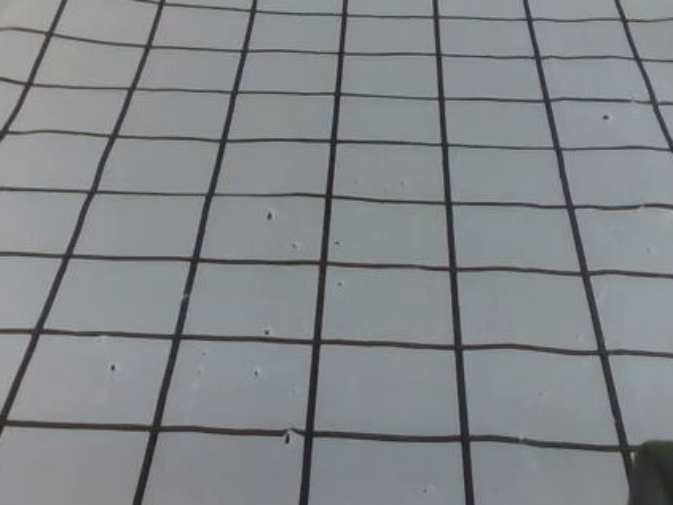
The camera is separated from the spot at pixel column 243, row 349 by 13.3 in.
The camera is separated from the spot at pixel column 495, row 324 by 13.7 in.
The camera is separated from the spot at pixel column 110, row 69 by 19.0 in.
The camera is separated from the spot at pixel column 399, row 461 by 11.9 in.
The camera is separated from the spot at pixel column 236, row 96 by 18.3 in.
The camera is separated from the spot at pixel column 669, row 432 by 12.2 in.
